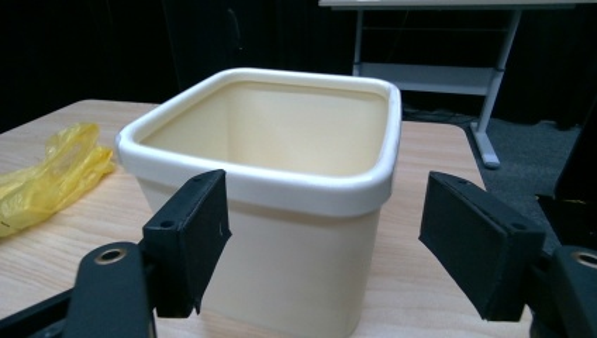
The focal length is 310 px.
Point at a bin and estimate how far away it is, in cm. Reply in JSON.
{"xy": [282, 211], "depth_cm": 16.1}
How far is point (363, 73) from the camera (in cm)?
183.7
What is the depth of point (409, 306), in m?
0.240
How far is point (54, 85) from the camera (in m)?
1.252
